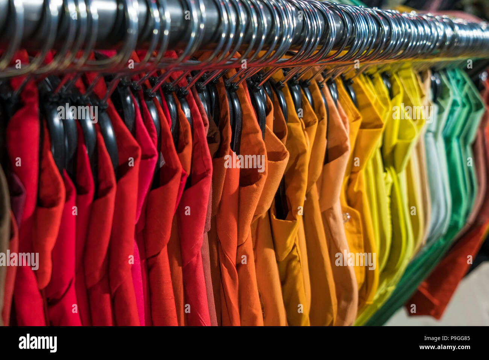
1. How far does the red shirt @ [29, 180] sit from the orange shirt @ [316, 224]?
0.40 meters.
